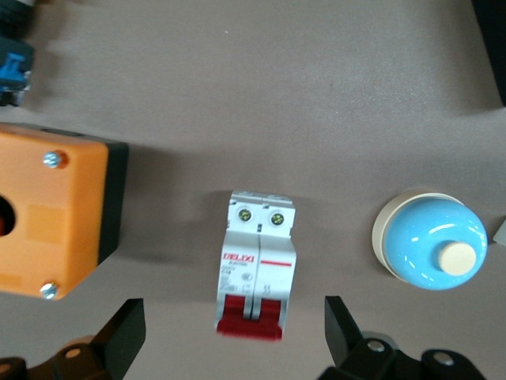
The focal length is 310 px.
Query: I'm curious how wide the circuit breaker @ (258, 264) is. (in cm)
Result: My estimate is 3.5 centimetres.
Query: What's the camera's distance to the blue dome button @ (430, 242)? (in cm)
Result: About 17.3 centimetres.
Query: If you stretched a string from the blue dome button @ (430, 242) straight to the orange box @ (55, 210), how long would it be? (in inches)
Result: Just about 7.7 inches.
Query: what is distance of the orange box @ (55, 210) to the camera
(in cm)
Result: It's 14.0 centimetres away.
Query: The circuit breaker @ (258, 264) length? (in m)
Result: close to 0.076 metres
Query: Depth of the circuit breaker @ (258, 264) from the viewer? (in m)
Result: I'd estimate 0.144 metres.
